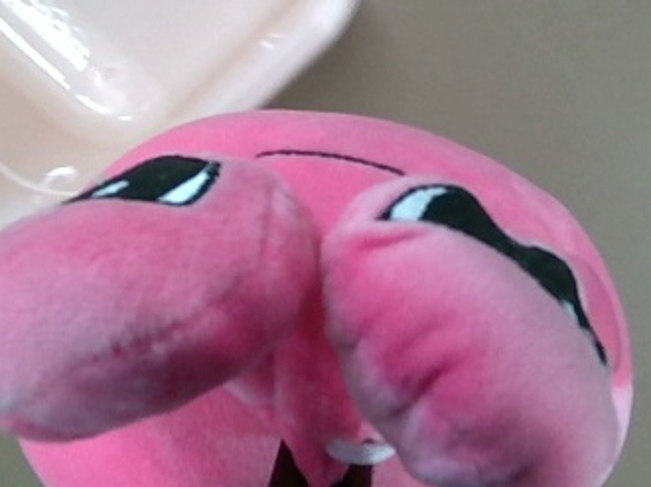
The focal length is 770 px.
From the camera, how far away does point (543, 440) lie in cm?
10.8

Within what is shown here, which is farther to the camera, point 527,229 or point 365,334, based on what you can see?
point 527,229

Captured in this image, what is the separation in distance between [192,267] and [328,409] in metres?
0.040

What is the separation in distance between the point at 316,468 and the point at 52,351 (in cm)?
5.7

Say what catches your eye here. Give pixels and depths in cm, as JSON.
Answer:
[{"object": "toy", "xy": [436, 324], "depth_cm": 11.3}]

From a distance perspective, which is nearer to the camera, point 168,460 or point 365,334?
point 365,334

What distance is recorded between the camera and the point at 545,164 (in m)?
0.492

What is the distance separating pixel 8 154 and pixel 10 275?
392mm

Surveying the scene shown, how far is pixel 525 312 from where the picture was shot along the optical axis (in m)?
0.111

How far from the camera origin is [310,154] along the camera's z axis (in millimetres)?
173

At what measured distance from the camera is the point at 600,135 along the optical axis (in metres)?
0.484

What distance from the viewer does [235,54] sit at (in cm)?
46.0

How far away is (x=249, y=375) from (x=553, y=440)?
0.186 ft

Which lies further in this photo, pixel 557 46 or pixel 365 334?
pixel 557 46

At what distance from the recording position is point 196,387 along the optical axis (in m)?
0.115

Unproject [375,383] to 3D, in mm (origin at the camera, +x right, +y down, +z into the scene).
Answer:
(8, 21, 117)

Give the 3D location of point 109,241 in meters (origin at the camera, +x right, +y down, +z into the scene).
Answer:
(-0.032, 0.000, 0.116)

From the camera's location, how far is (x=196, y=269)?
11.4 cm
